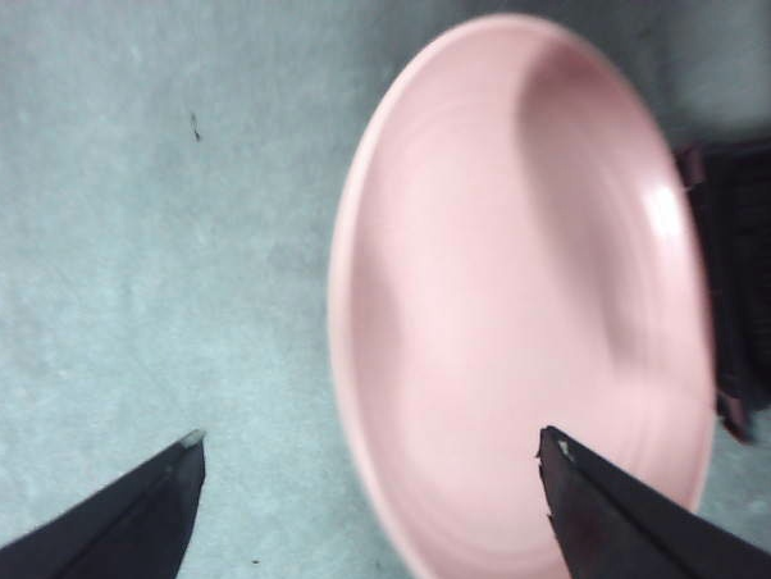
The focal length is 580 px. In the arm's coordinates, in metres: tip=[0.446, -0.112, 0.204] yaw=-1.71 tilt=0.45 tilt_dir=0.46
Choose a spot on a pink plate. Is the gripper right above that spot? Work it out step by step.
Pink plate: pixel (519, 309)
Going straight down, the gripper lands at: (439, 395)
Offset right in the image ≈ 0.026 m
Offset up in the image ≈ 0.030 m
Image right, in the arm's axes = (cos(yaw), sin(yaw)) = (cos(-1.71), sin(-1.71)) = (-0.139, -0.990)
Image up, in the arm's axes = (-sin(yaw), cos(yaw)) = (0.990, -0.139)
Move = offset right × image right + offset up × image up = 0.026 × (-0.139, -0.990) + 0.030 × (0.990, -0.139) = (0.026, -0.030) m
Target = tip + move = (0.446, -0.112) + (0.026, -0.030) = (0.472, -0.142) m
Distance to move = √(0.026² + (-0.030)²) = 0.040 m
Lined up (within 0.02 m)? 0.040 ≥ 0.02, so no
